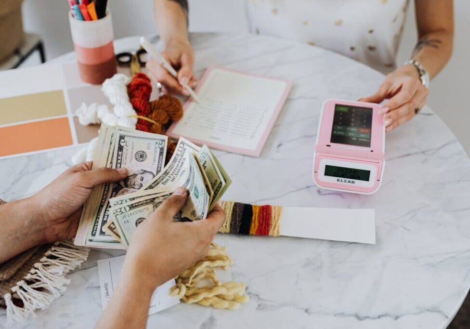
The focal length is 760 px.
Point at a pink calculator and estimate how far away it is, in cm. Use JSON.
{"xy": [350, 147], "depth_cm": 102.1}
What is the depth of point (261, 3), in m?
1.316
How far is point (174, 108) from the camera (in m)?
1.091
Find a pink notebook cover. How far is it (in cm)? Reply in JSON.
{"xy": [233, 148], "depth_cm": 106.9}
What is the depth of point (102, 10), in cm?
112.2
